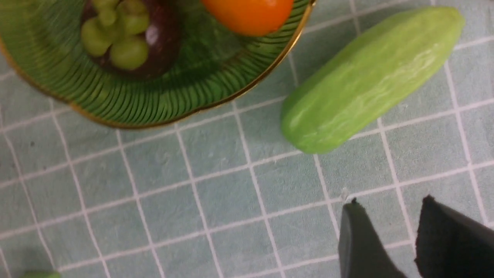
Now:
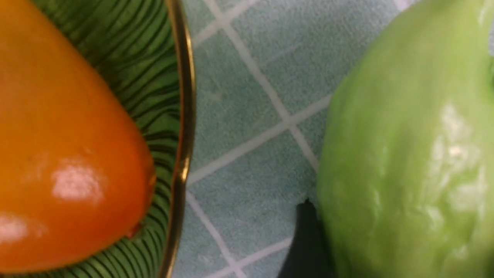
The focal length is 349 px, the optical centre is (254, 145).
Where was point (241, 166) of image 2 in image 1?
[317, 34]
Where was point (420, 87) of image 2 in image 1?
out of view
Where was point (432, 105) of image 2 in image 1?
out of view
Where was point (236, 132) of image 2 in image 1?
[319, 15]
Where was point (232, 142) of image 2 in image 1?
[316, 20]
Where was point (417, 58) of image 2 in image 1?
out of view
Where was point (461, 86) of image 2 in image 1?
out of view
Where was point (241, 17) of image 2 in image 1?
out of view
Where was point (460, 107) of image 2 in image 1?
out of view
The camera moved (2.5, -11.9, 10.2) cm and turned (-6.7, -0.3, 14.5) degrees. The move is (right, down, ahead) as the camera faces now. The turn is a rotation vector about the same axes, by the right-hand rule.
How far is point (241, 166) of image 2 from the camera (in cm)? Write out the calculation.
Same point in image 1: (317, 34)
Lens distortion: small
Corrected for the turn = (317, 34) rotated by (6.7, 0.3, -14.5) degrees = (285, -26)
Shift in y = -26 − 166 = -192 px
Pixels from centre = -26 − 145 = -171 px
Depth = (focal length × move down − pixels from centre × move ahead) / shift = (349 × (-11.9) − (-171) × 10.2) / (-192) = (-4153.1 − (-1744.2)) / (-192) = -2408.9 / (-192) = 12.5 cm
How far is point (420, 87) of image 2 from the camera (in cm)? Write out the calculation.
Same point in image 1: out of view, so can't triangulate
Estimated depth ≈ 7.9 cm
